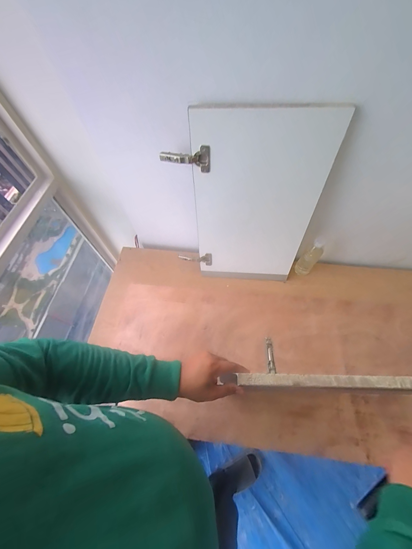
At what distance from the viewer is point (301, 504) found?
3.293 feet

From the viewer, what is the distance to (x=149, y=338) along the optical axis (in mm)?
791

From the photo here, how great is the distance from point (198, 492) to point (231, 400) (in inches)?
16.49

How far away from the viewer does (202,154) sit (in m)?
0.519

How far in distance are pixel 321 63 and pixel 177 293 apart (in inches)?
28.51

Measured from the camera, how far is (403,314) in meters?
0.764

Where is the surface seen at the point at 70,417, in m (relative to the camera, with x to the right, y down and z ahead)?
(-0.142, 0.150, 0.238)

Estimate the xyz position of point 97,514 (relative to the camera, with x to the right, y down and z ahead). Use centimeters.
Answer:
(-8.7, 19.3, 18.1)

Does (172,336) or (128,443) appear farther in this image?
(172,336)

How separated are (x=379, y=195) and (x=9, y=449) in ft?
3.169

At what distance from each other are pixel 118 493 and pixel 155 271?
719mm

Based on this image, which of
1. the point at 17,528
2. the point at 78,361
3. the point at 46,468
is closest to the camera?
the point at 17,528

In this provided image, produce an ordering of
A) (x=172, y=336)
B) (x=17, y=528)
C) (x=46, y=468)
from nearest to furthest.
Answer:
(x=17, y=528)
(x=46, y=468)
(x=172, y=336)

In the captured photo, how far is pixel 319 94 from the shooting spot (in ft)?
1.742

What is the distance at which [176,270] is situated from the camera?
88.3cm

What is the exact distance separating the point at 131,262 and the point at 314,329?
0.728 metres

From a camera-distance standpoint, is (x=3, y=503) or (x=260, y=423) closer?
(x=3, y=503)

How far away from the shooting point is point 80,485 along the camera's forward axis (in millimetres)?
189

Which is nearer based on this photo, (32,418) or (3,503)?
(3,503)

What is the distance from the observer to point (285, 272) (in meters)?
0.824

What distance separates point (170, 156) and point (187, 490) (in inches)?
23.30

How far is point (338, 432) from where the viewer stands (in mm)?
626

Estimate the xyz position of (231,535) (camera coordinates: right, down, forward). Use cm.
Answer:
(6.2, 62.0, 53.6)
